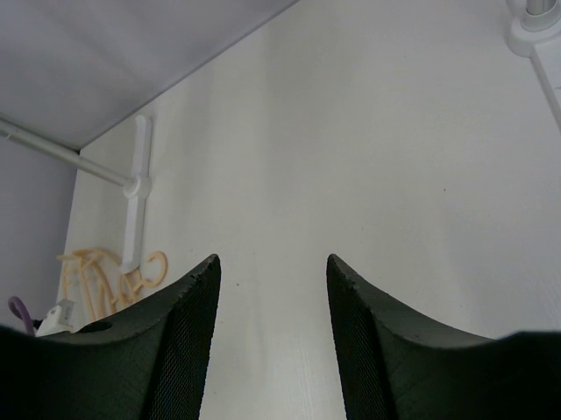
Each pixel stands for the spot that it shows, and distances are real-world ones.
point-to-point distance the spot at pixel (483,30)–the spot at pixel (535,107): 13.1 cm
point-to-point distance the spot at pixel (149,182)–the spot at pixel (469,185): 59.9 cm
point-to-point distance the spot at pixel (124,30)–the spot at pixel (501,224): 75.3 cm
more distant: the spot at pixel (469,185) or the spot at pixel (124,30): The spot at pixel (124,30)
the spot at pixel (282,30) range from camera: 64.7 cm
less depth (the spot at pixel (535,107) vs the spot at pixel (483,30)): The spot at pixel (535,107)
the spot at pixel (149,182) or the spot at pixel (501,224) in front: The spot at pixel (501,224)
